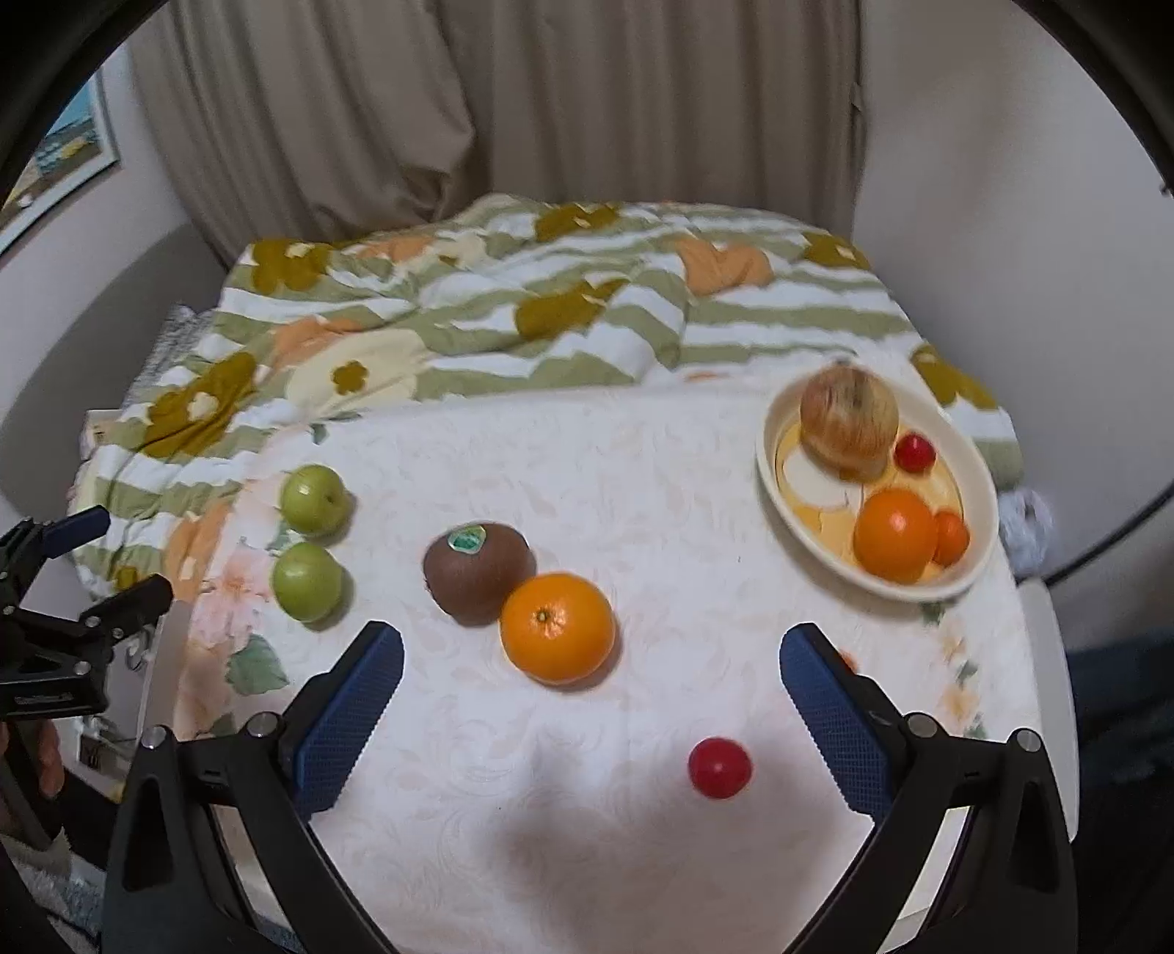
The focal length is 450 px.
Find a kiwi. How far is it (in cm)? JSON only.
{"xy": [475, 564], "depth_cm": 23.8}
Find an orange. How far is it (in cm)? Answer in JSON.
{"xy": [556, 624], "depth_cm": 20.8}
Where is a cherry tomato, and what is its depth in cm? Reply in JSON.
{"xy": [719, 763], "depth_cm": 18.2}
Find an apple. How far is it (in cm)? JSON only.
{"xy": [307, 577], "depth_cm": 24.0}
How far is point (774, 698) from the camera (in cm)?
21.7
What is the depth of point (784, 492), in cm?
28.4
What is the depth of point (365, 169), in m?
0.906
